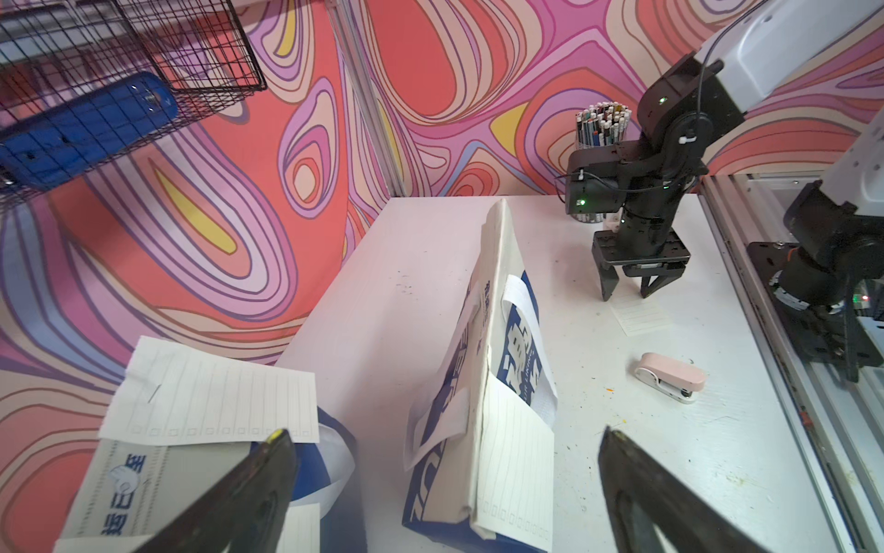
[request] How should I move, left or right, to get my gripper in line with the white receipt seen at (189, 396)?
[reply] From what I can see, left.
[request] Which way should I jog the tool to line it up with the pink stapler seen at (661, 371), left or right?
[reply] The answer is right.
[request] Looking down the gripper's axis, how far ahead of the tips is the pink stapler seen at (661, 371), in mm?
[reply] About 218 millimetres along the axis.
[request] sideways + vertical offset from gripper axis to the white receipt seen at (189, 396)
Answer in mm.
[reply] The gripper should go 189 millimetres left and 93 millimetres down.
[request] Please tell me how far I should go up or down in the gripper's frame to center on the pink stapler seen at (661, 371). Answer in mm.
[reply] The up/down offset of the pink stapler seen at (661, 371) from the tool axis, in the gripper frame, is 180 millimetres down.
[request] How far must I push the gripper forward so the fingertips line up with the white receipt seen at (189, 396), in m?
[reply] Roughly 0.103 metres.
